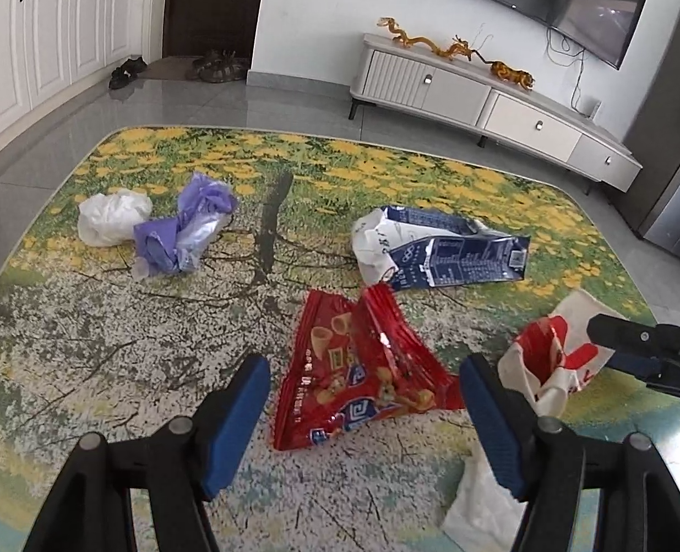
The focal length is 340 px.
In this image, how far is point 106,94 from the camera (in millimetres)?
1454

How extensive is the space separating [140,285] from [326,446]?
13.9 cm

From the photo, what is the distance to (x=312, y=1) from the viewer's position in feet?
4.26

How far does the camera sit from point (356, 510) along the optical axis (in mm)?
121

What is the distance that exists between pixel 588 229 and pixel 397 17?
1.58 meters

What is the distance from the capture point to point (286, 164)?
29.0cm

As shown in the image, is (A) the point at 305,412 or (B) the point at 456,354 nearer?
(A) the point at 305,412

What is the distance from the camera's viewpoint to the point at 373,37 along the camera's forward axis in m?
1.32

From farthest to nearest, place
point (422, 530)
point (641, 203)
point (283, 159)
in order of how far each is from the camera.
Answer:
point (641, 203)
point (283, 159)
point (422, 530)

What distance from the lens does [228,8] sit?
68.13 inches

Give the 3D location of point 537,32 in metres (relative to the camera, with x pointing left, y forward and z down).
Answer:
(-1.041, 1.233, -1.325)

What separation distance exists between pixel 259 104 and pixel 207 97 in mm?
305

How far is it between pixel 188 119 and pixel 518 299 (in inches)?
60.35

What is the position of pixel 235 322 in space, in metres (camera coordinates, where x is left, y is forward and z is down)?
(0.056, 0.176, 0.025)

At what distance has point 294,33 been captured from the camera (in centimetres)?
144.3

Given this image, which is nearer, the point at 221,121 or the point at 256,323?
the point at 256,323

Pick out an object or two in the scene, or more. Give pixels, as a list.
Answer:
- table (68, 382)

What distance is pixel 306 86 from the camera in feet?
5.41
